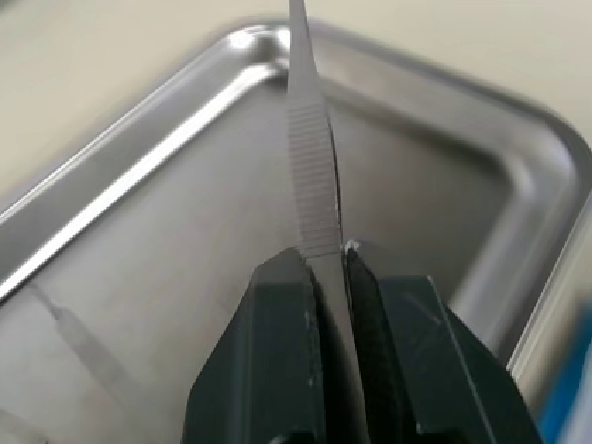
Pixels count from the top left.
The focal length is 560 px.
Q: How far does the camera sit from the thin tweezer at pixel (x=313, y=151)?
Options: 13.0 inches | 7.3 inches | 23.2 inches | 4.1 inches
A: 4.1 inches
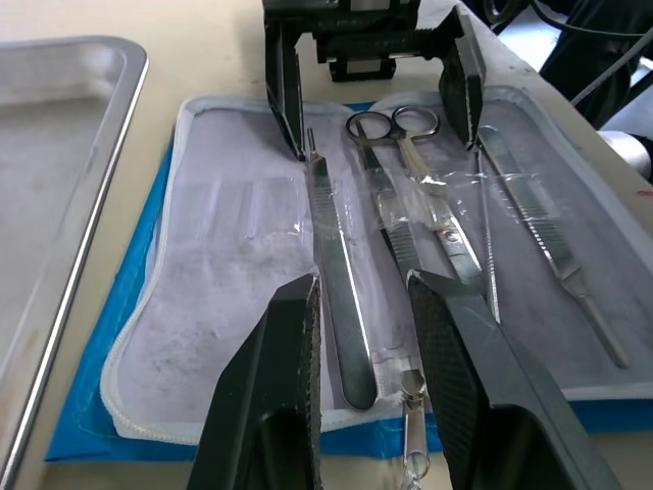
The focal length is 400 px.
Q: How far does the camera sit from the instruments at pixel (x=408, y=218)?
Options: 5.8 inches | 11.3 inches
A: 5.8 inches
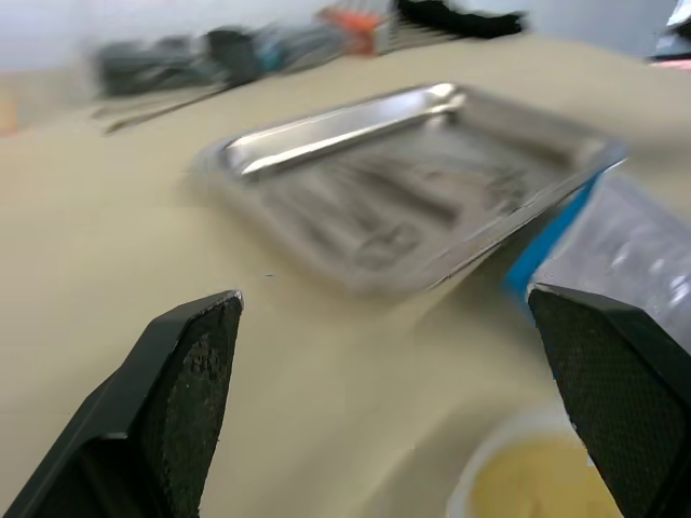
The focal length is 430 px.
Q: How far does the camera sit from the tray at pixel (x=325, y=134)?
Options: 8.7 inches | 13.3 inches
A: 13.3 inches
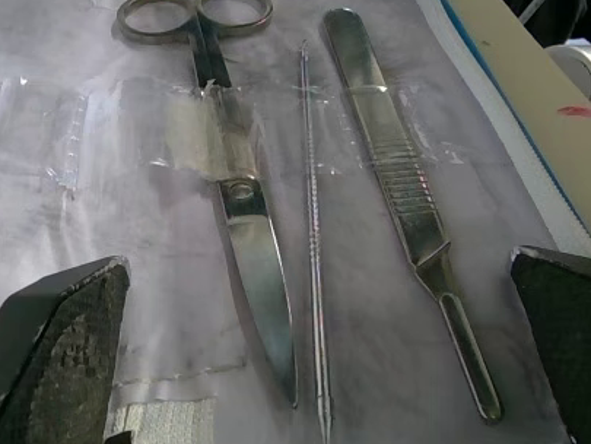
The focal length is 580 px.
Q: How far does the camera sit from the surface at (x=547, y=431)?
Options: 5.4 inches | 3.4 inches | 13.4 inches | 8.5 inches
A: 3.4 inches
